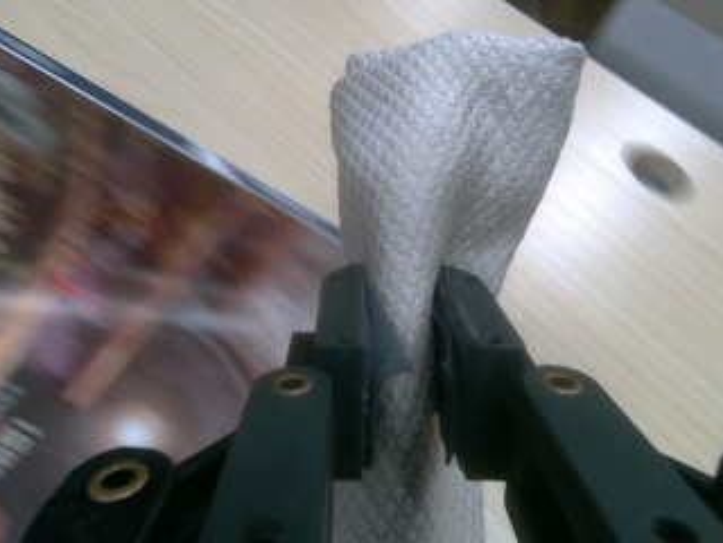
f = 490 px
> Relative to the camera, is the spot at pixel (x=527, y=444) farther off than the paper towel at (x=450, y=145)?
no
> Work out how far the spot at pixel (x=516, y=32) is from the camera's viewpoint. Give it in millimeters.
433
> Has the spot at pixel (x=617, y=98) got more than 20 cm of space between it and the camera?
yes
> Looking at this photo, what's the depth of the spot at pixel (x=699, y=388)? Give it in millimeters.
268
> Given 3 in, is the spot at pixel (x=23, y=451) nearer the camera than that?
no
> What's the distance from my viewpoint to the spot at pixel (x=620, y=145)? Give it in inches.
14.7
